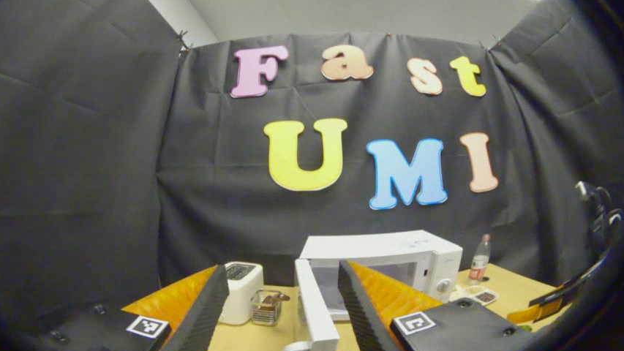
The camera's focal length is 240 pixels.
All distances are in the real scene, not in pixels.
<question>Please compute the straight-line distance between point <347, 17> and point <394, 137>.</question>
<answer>84.0 inches</answer>
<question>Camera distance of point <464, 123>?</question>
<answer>38.6 inches</answer>
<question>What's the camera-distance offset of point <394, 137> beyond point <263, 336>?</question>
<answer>18.8 inches</answer>
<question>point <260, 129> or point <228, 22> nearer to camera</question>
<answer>point <260, 129></answer>
